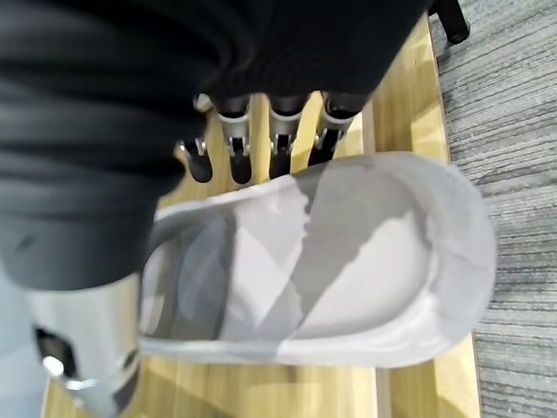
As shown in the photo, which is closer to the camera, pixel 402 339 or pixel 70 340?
pixel 70 340

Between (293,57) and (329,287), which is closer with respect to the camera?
(293,57)

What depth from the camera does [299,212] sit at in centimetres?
13.6

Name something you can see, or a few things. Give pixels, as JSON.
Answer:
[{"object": "pale grey slipper", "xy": [348, 262]}]

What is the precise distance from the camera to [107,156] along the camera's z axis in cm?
4.7

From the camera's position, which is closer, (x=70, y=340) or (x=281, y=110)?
(x=70, y=340)

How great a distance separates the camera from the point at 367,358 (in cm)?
10.2

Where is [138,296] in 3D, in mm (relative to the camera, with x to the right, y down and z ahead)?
(-31, 18, 67)

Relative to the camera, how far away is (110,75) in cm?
4.2

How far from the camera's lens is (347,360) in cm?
10.5

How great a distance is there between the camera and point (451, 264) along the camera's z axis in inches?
3.73

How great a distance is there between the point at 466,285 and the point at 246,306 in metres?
0.093

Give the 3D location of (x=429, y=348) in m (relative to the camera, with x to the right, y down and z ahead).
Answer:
(0.056, 0.043, 0.095)

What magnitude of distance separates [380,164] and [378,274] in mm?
45

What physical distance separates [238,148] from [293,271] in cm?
6.8

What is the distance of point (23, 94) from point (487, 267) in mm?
125

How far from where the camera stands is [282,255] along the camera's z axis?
0.139 m

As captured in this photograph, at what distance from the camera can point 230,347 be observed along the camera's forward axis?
0.122 meters
